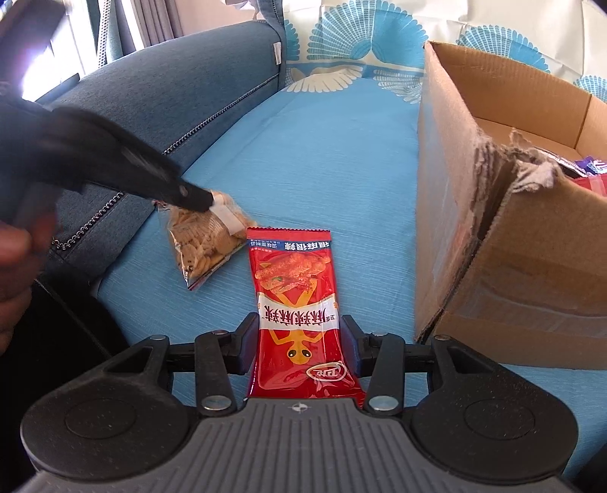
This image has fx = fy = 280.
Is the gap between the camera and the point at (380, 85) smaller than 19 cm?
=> no
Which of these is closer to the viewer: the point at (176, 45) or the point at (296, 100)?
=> point at (176, 45)
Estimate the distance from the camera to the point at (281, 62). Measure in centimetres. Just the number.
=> 51.3
